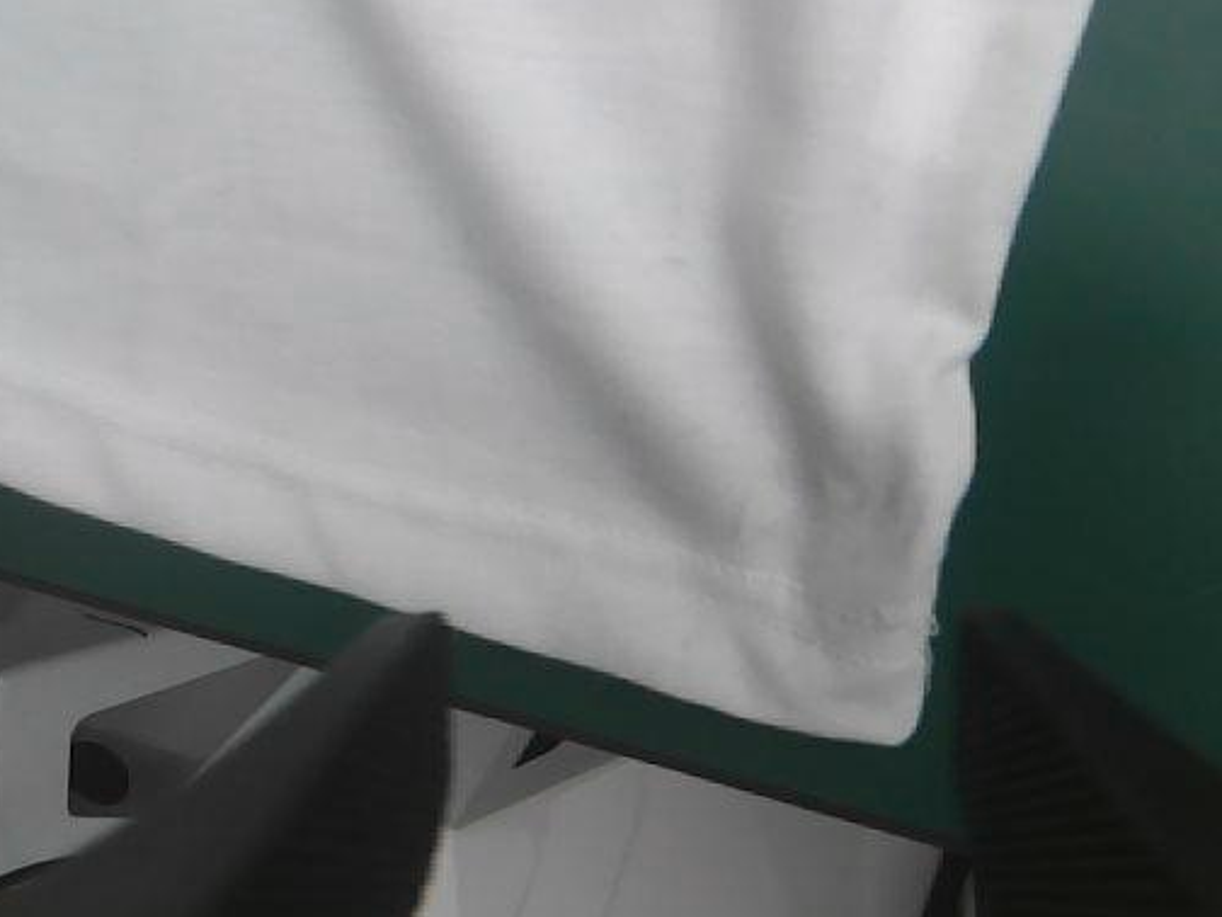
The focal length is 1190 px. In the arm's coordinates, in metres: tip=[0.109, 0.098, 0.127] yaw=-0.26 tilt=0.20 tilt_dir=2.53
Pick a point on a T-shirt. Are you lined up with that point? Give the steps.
T-shirt: at (495, 243)
Spot straight below the gripper: (754, 512)
Gap right in the picture ≈ -0.037 m
Gap up in the picture ≈ 0.037 m
Picture right, in the arm's axes = (cos(yaw), sin(yaw)) = (cos(-0.26), sin(-0.26)) = (0.966, -0.257)
Picture up, in the arm's axes = (-sin(yaw), cos(yaw)) = (0.257, 0.966)
Move = gap right * picture right + gap up * picture up = -0.037 * (0.966, -0.257) + 0.037 * (0.257, 0.966) = (-0.026, 0.045) m
Target = tip + move = (0.109, 0.098) + (-0.026, 0.045) = (0.083, 0.143) m
Distance to move = sqrt((-0.026)^2 + 0.045^2) = 0.052 m
Lined up (within 0.02 m)? 0.052 >= 0.02, so no
